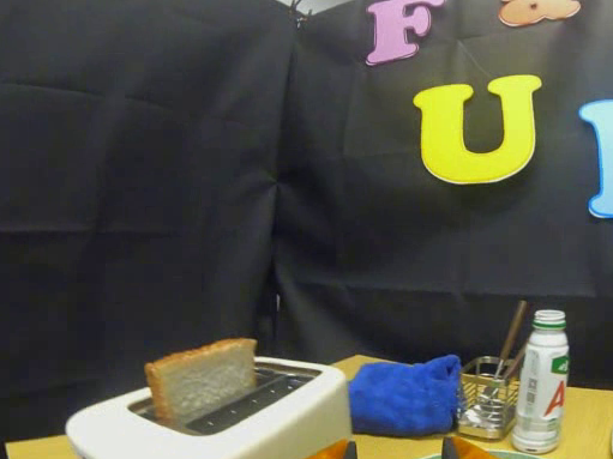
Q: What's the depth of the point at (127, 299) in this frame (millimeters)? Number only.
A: 841
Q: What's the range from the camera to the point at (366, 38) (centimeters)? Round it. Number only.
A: 107
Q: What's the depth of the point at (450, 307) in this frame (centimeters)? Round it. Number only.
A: 78
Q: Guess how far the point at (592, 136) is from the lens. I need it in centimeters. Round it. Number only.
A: 62
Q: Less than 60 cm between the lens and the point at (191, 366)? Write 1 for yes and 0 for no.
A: 1
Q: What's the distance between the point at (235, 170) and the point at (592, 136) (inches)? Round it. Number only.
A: 35
